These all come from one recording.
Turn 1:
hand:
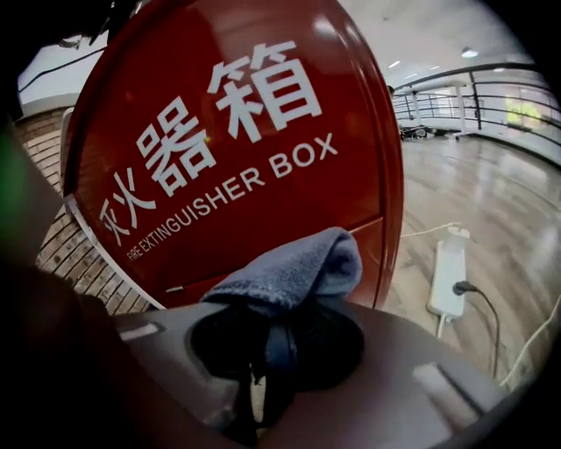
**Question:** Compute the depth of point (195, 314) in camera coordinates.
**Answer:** 5.6 cm

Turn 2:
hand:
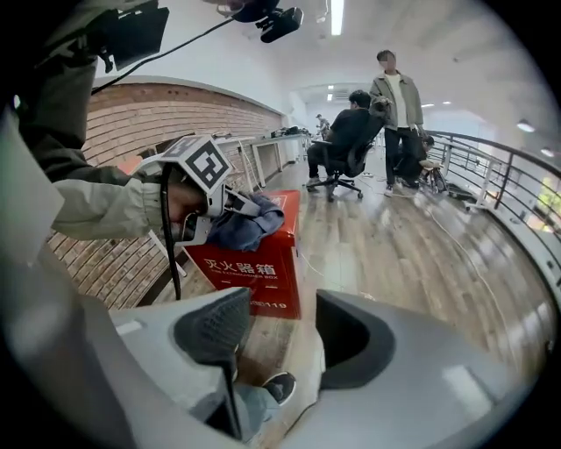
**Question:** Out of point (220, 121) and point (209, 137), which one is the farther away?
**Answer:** point (220, 121)

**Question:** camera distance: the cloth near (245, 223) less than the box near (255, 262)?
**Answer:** yes

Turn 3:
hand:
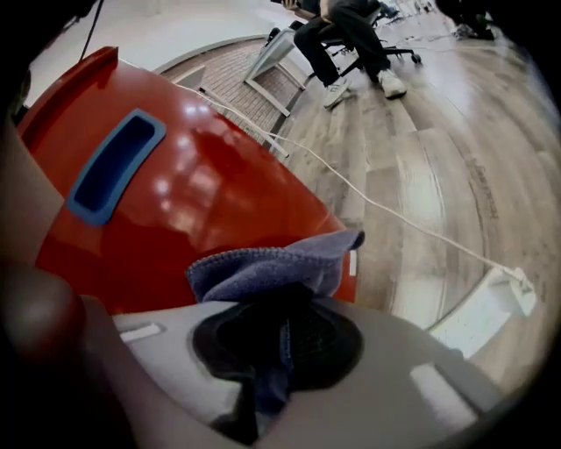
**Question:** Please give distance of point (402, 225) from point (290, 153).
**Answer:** 83.2 cm

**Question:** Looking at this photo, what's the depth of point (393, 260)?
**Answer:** 23.9 cm

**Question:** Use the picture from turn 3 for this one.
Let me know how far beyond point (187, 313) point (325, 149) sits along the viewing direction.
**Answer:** 53.6 cm

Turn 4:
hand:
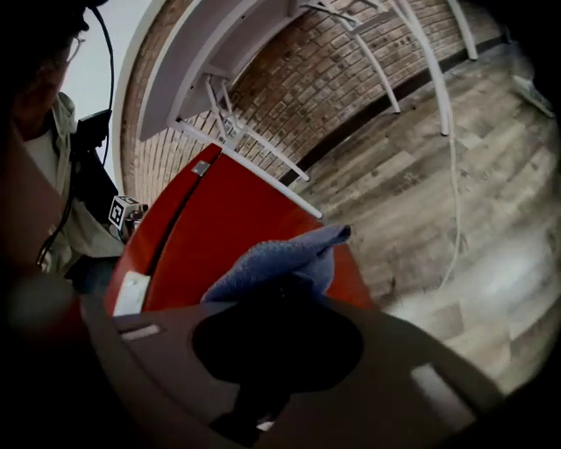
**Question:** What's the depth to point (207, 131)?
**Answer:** 70.8 cm

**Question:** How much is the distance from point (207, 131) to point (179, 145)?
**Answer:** 26.5 cm

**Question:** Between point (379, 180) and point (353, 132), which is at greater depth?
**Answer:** point (353, 132)

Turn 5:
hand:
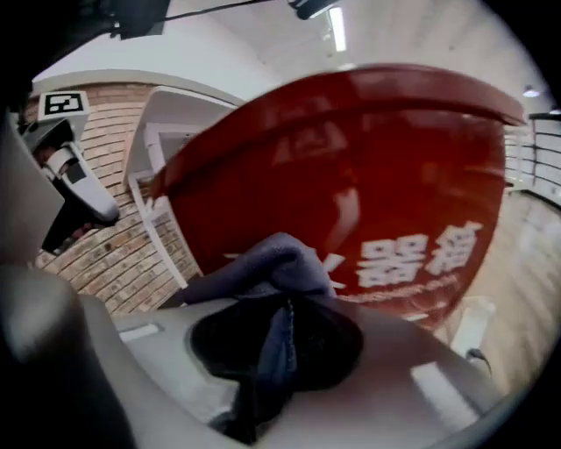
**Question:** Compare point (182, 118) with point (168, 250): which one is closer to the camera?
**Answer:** point (182, 118)

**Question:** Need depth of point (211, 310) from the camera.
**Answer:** 6.3 cm

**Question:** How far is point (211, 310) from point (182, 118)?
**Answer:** 43.3 cm

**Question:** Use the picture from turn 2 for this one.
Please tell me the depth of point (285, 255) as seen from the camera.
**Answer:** 28.6 cm

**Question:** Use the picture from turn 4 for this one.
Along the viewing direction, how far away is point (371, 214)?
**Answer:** 46.8 cm

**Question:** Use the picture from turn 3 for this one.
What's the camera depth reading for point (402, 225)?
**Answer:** 24.9 cm

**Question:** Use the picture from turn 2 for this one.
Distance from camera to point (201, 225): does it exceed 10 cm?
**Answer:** yes

